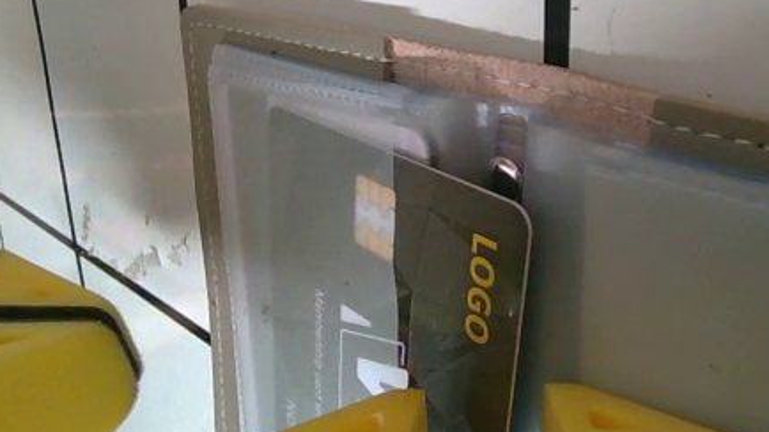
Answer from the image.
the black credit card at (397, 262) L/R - left
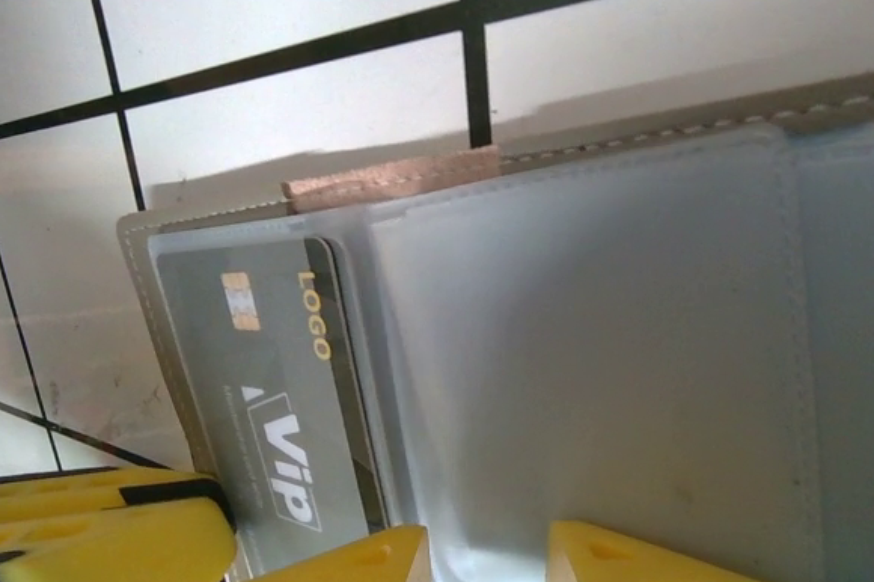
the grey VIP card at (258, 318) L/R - left
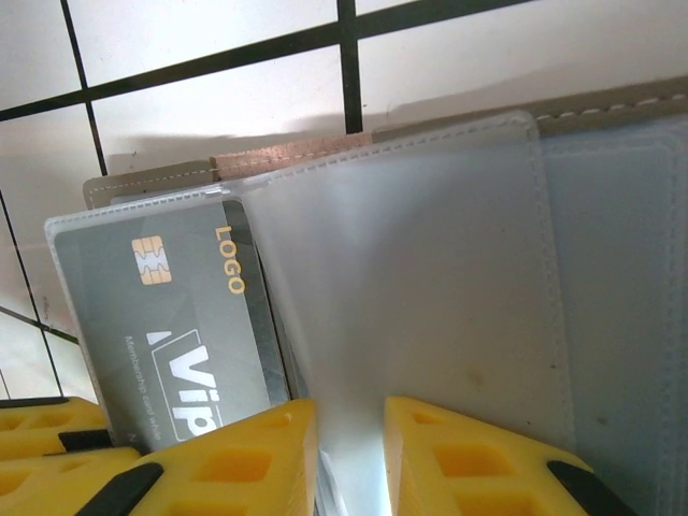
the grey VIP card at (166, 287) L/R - left
